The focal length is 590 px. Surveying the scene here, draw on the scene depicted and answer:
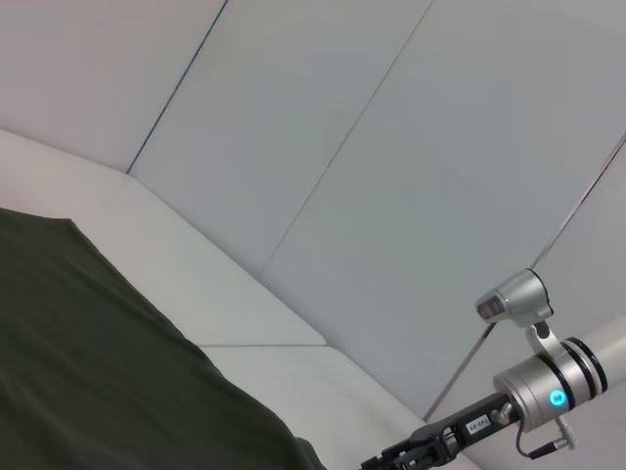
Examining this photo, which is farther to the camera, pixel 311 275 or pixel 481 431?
pixel 311 275

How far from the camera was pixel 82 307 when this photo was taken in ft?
1.94

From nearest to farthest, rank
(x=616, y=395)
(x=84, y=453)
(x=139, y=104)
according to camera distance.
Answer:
1. (x=84, y=453)
2. (x=616, y=395)
3. (x=139, y=104)

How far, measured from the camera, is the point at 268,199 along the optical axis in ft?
3.62

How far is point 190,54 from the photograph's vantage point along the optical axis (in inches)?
46.58

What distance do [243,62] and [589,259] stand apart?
0.71 meters

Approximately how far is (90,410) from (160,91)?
33.69 inches

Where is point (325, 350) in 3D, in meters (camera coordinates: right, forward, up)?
(0.030, 0.953, -0.178)

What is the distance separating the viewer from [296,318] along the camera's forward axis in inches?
39.79

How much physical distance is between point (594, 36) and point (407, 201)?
1.191ft

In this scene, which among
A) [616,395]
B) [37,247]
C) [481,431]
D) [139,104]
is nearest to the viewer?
[481,431]

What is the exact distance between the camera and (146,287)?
29.26 inches

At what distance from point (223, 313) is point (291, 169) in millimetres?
364

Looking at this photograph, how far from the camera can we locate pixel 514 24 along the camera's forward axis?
94.3cm

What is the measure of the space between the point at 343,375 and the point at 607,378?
0.40m

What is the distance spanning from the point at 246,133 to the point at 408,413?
58.5 cm

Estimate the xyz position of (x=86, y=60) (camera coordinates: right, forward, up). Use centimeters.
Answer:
(-37.9, 103.8, 30.8)

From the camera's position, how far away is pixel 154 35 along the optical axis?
43.58 inches

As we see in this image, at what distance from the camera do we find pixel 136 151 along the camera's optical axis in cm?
122.8

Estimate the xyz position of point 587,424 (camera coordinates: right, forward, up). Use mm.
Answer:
(388, 831, -257)

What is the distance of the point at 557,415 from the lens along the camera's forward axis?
1.861 feet

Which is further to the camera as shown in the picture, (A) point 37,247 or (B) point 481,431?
(A) point 37,247

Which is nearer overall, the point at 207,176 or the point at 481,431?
the point at 481,431
